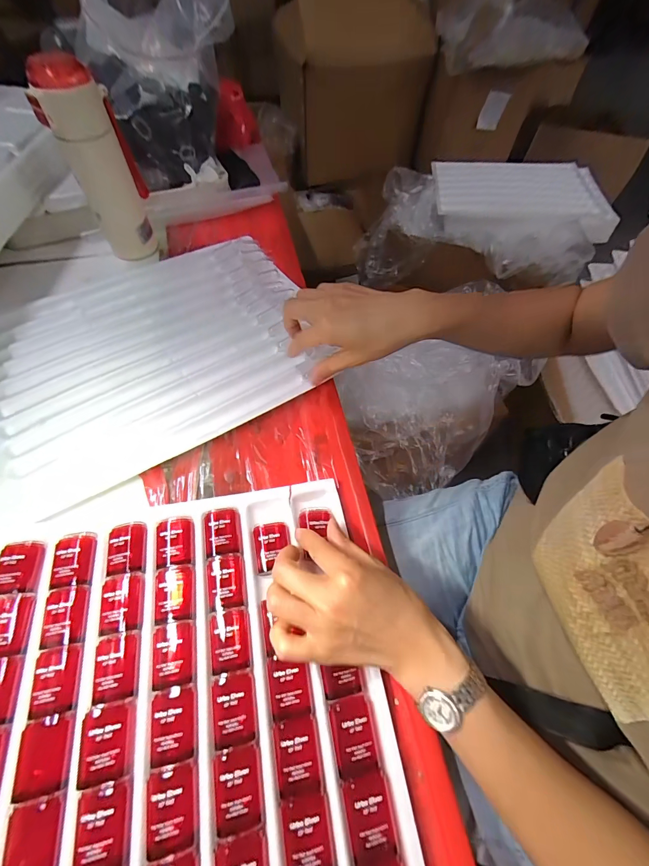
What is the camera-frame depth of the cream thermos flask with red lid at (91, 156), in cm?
44.3
